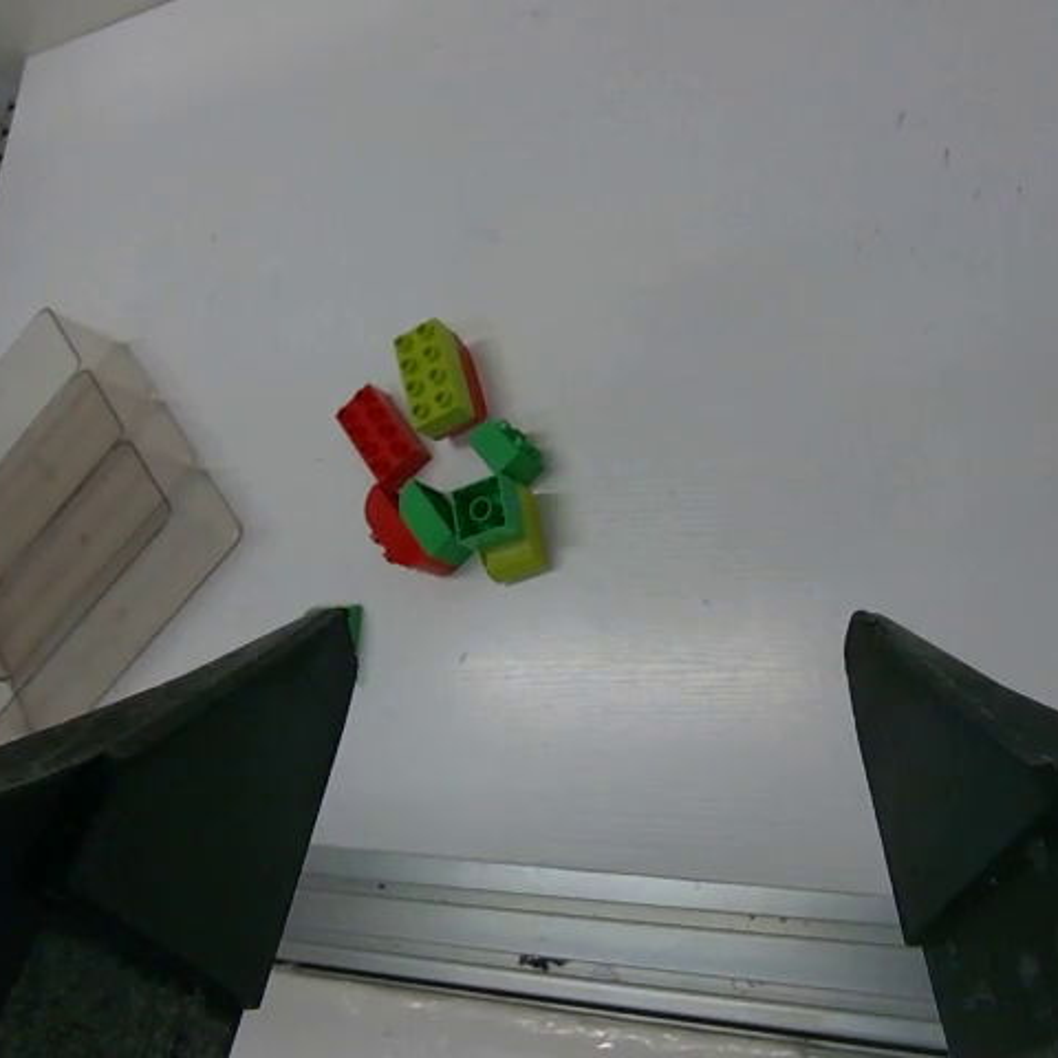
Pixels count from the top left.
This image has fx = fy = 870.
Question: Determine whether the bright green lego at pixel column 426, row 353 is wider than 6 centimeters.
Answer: no

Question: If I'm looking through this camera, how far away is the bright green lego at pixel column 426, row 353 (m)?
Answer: 0.504

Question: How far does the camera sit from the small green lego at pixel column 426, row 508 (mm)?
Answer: 487

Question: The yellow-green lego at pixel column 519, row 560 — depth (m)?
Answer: 0.470

